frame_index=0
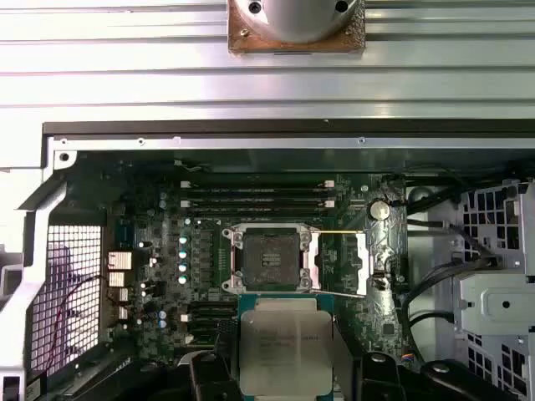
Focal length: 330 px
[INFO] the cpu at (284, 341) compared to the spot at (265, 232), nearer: cpu at (284, 341)
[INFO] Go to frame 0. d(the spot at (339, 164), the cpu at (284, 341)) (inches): 8.1
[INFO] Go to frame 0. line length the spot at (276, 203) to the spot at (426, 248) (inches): 6.7
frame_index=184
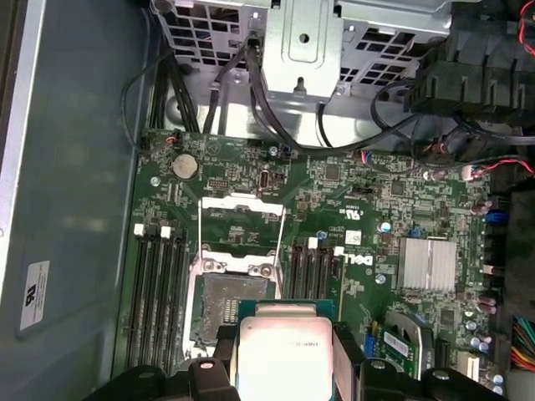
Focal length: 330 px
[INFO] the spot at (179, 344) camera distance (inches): 10.4
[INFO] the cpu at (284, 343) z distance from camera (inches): 5.8
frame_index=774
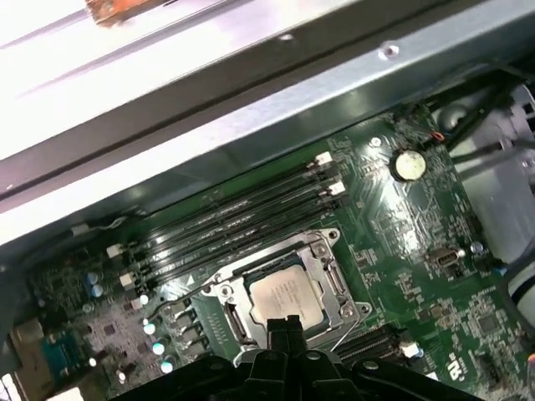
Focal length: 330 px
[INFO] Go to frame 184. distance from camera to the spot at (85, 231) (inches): 7.9
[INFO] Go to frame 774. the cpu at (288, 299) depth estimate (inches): 8.7
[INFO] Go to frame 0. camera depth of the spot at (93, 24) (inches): 15.4
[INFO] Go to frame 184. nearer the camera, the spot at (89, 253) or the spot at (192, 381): spot at (192, 381)
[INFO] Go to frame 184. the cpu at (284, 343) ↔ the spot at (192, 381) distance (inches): 2.4
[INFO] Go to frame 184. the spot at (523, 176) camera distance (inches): 10.2
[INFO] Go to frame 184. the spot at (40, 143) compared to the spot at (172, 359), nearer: spot at (40, 143)
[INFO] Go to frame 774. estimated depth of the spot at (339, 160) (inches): 9.0
